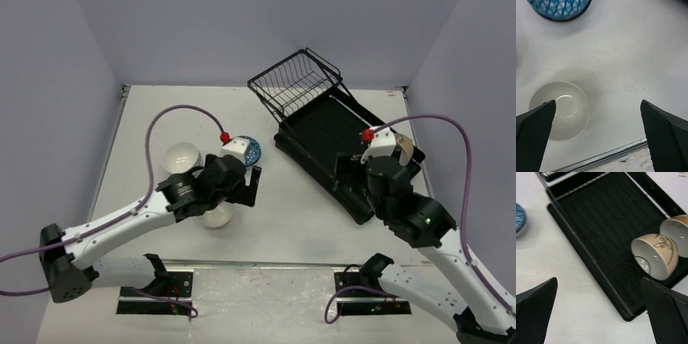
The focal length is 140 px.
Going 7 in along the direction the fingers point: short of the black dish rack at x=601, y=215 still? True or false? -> true
